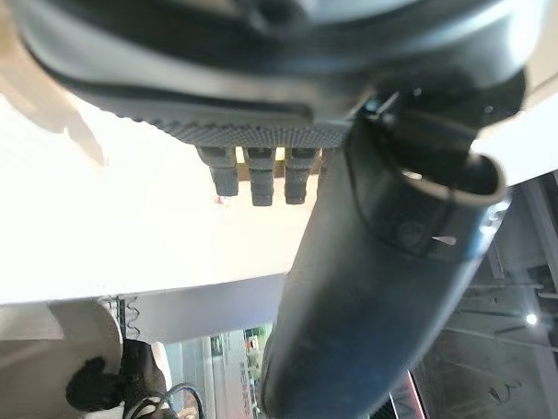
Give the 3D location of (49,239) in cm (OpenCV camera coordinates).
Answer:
(-12.6, 1.7, 16.2)

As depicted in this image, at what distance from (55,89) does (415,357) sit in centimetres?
15.5

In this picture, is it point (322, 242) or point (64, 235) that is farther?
point (64, 235)

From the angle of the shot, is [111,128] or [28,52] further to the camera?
[111,128]

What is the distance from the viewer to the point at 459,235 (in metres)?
0.053

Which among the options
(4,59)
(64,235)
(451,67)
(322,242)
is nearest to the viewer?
(451,67)

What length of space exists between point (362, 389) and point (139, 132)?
0.172 m

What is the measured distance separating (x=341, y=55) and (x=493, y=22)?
0.070ft

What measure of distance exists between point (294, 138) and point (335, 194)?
0.68 inches

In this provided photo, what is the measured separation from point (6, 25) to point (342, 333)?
0.410 ft

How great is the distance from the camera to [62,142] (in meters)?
0.148

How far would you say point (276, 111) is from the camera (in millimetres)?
56

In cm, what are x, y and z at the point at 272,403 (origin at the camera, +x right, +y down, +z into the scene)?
(-0.3, 7.0, 9.9)

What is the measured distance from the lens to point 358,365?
2.85 inches

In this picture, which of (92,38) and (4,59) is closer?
(92,38)

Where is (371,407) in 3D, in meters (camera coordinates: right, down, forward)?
(0.029, 0.061, 0.083)

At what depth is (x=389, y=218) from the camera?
5.4 cm

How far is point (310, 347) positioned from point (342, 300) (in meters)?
0.021

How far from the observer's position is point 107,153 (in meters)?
0.179

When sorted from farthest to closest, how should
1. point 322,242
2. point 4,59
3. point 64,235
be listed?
point 64,235
point 4,59
point 322,242

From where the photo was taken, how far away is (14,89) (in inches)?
4.02

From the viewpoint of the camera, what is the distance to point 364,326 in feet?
0.215

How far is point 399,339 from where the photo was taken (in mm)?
66
